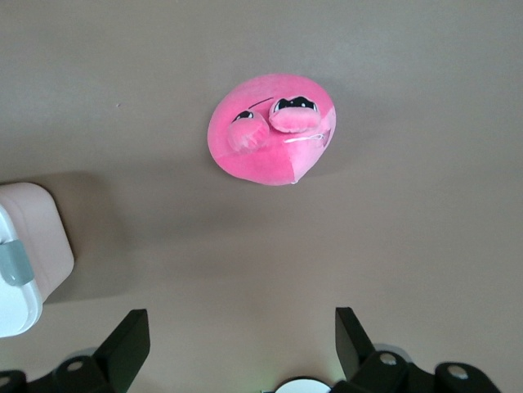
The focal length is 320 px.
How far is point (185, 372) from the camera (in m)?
0.680
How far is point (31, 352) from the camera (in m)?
0.679
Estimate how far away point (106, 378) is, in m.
0.114
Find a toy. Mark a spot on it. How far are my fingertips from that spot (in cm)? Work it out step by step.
Where the fingertips would meet: at (242, 313), depth ≈ 16.4 cm
Toy: at (270, 139), depth ≈ 37.6 cm
Ahead = object depth − fingertip depth = 37.6 − 16.4 = 21.2 cm
Right of the fingertips ≈ 1.9 cm
Down from the fingertips ≈ -12.9 cm
Straight-line distance = √(ahead² + right² + down²) = √(21.2² + 1.9² + (-12.9)²) = 24.9 cm
